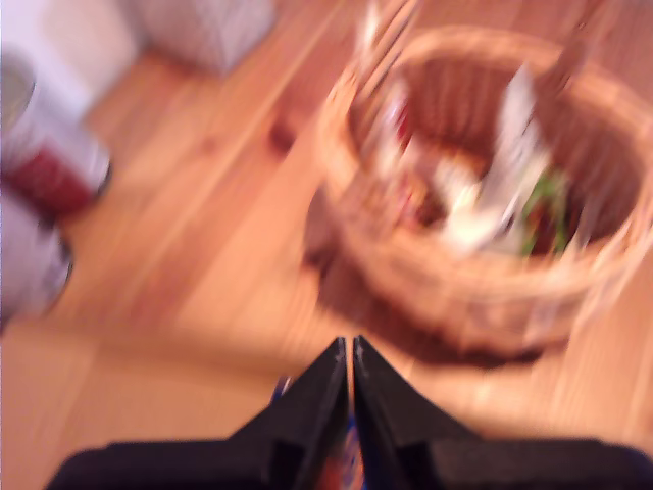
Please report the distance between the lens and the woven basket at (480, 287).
about 23.5cm

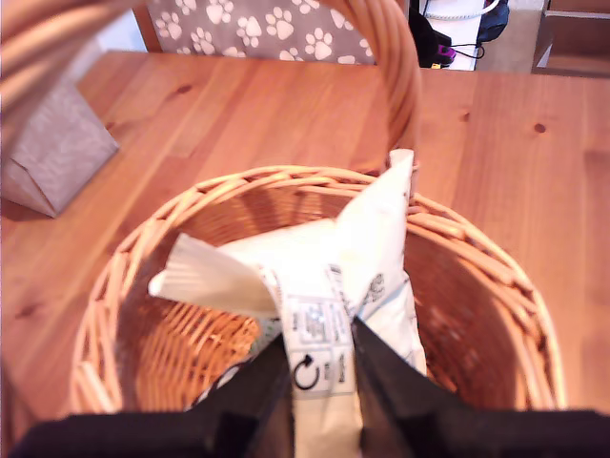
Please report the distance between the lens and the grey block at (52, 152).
about 38.0cm

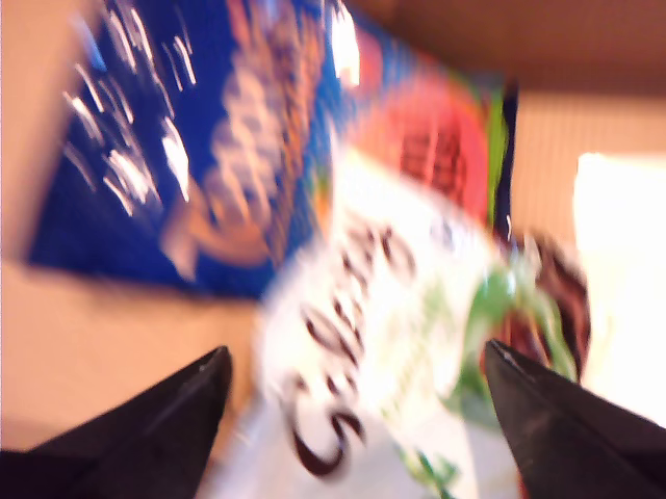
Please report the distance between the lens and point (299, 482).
about 12.8cm

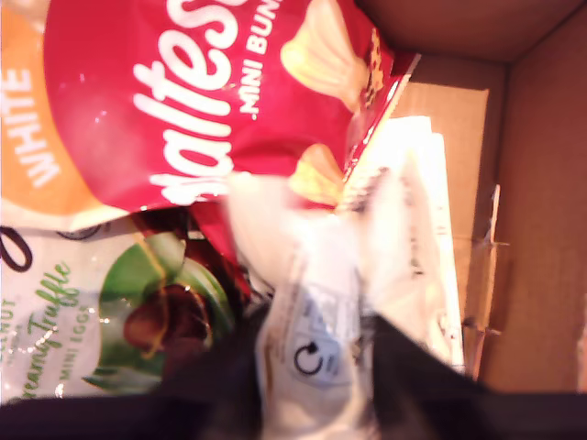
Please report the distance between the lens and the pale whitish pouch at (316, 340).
about 10.4cm

